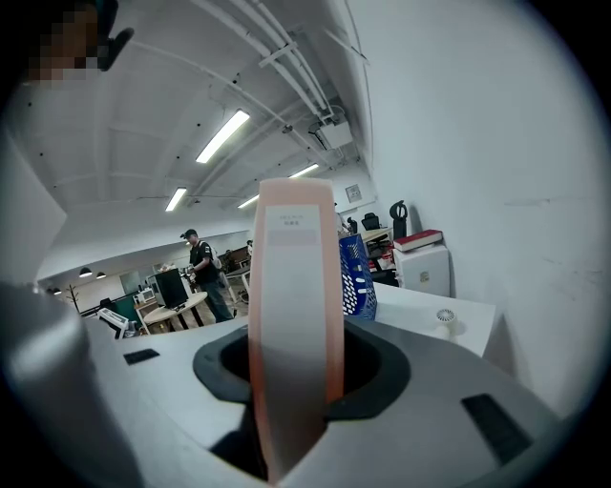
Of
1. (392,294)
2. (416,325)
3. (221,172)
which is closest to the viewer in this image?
(416,325)

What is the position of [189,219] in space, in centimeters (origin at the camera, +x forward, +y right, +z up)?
(476.1, -446.3, 86.5)

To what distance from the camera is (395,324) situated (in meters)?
0.399

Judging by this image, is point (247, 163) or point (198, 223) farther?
point (198, 223)

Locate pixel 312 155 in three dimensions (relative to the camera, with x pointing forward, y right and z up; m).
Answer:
(4.228, 0.295, 2.767)

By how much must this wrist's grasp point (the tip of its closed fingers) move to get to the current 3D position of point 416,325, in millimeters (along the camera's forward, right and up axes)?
(246, 370, -216)

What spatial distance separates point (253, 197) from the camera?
16.875ft

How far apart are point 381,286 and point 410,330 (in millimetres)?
351

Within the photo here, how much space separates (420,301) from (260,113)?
354.1 cm

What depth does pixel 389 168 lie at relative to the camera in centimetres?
148.1

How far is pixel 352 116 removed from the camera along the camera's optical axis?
2366mm

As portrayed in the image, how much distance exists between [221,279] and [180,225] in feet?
13.121

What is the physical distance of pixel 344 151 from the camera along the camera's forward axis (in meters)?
3.890

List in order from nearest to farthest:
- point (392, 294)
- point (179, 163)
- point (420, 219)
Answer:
point (392, 294) < point (420, 219) < point (179, 163)

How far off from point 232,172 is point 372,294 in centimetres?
487.2

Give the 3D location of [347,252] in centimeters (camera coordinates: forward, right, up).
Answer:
(57.5, 17.8, -4.3)

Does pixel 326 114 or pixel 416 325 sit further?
pixel 326 114

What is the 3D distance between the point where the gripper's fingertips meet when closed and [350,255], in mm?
509

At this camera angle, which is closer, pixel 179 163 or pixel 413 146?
pixel 413 146

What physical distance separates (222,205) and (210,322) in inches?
206.13

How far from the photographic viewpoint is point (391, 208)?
1.279m

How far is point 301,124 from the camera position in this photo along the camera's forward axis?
2697 millimetres

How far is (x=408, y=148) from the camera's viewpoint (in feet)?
2.501

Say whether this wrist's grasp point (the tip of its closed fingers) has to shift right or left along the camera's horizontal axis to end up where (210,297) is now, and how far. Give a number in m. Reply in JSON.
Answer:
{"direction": "left", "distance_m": 1.574}

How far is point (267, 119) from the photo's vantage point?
2437mm

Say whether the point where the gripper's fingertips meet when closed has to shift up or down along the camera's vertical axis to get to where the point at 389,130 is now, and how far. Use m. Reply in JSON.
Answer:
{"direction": "up", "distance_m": 1.009}

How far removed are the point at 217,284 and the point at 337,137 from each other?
12.211 feet
